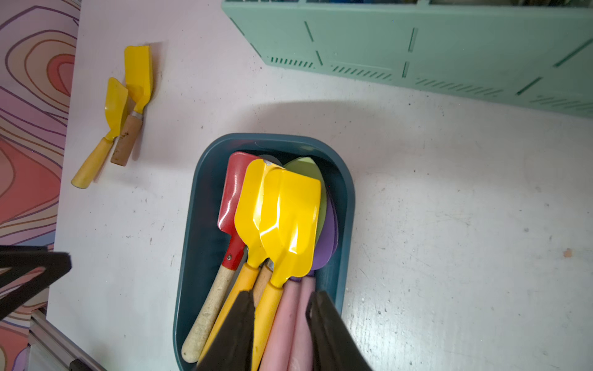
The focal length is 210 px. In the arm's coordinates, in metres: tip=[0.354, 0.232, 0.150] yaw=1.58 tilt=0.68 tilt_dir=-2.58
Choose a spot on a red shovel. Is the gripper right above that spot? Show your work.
Red shovel: pixel (232, 193)
Going straight down, the gripper lands at: (333, 254)
Error right in the picture ≈ -0.107 m
Error up in the picture ≈ 0.055 m
Picture right, in the arm's axes = (cos(yaw), sin(yaw)) = (cos(1.58), sin(1.58)) = (-0.009, 1.000)
Picture up, in the arm's axes = (-sin(yaw), cos(yaw)) = (-1.000, -0.009)
Move = error right · picture right + error up · picture up = -0.107 · (-0.009, 1.000) + 0.055 · (-1.000, -0.009) = (-0.054, -0.107) m
New position = tip + move = (0.354, 0.232) + (-0.054, -0.107) = (0.300, 0.125) m
Distance to move = √((-0.054)² + (-0.107)²) = 0.120 m
Lined up (within 0.02 m)? 0.120 ≥ 0.02, so no
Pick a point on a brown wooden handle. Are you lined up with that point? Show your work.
Brown wooden handle: pixel (127, 141)
Going straight down, the gripper lands at: (333, 254)
Error right in the picture ≈ -0.340 m
Error up in the picture ≈ 0.140 m
Picture right, in the arm's axes = (cos(yaw), sin(yaw)) = (cos(1.58), sin(1.58)) = (-0.009, 1.000)
Picture up, in the arm's axes = (-sin(yaw), cos(yaw)) = (-1.000, -0.009)
Move = error right · picture right + error up · picture up = -0.340 · (-0.009, 1.000) + 0.140 · (-1.000, -0.009) = (-0.137, -0.341) m
New position = tip + move = (0.354, 0.232) + (-0.137, -0.341) = (0.217, -0.109) m
Distance to move = √((-0.137)² + (-0.341)²) = 0.367 m
Lined up (within 0.02 m)? 0.367 ≥ 0.02, so no
